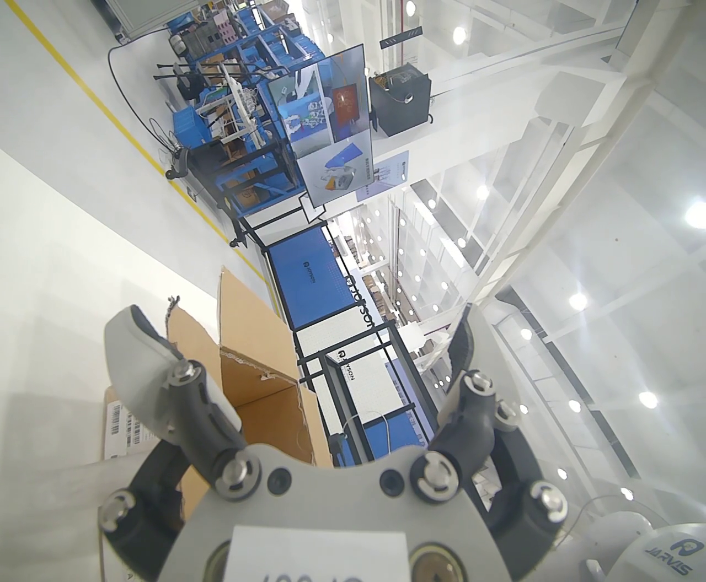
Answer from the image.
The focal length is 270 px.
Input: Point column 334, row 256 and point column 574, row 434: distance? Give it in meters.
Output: They're about 9.76 m apart.
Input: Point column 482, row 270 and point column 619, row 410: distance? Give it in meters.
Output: They're about 5.44 m apart.
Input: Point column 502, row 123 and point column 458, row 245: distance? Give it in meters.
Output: They're about 4.30 m apart.
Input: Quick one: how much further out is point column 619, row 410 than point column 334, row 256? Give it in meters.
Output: by 2.81 m
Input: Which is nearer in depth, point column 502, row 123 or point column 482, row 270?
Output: The nearer one is point column 502, row 123.
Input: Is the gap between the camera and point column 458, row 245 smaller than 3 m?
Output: No
